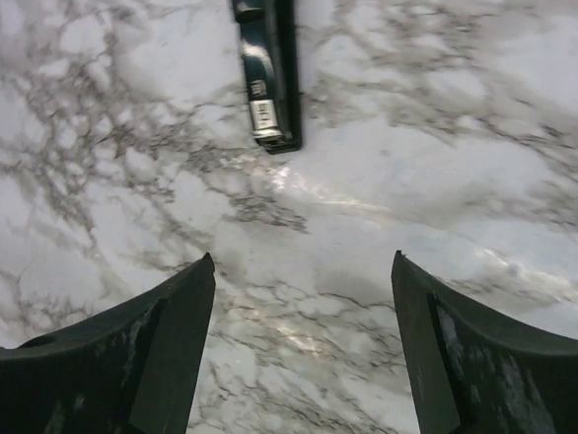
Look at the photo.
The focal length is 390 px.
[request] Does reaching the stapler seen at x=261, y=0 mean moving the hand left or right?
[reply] Left
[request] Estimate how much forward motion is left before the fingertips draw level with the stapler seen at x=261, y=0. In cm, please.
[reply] 19 cm
